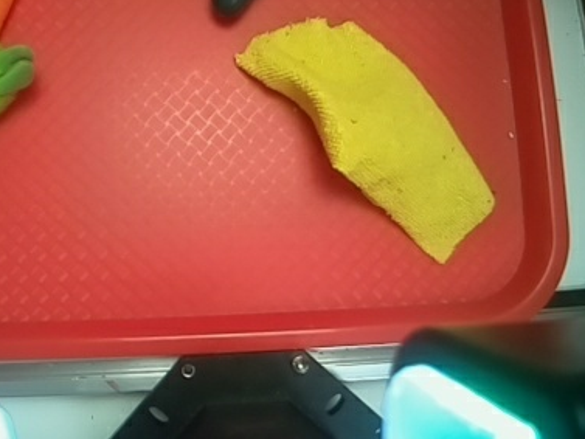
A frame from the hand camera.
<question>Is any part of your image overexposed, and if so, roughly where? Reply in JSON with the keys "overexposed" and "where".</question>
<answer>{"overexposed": true, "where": "bottom right"}</answer>
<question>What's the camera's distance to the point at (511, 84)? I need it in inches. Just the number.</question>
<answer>12.3</answer>
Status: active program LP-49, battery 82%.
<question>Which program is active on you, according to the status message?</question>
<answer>The active program is LP-49.</answer>
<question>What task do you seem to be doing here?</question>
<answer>I seem to be handling or sorting items on a tray, though the exact task isn't clear.</answer>
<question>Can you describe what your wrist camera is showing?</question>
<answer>A red tray with a textured surface fills most of the view, and a folded yellow cloth lies on it. Part of a green and orange object shows at the left edge, and part of a dark rounded object shows at the top. Black hardware and a bright bluish-green glow are visible along the bottom.</answer>
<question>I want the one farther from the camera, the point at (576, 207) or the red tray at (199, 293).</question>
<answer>point at (576, 207)</answer>
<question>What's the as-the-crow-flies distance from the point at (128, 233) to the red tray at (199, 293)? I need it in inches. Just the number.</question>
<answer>2.0</answer>
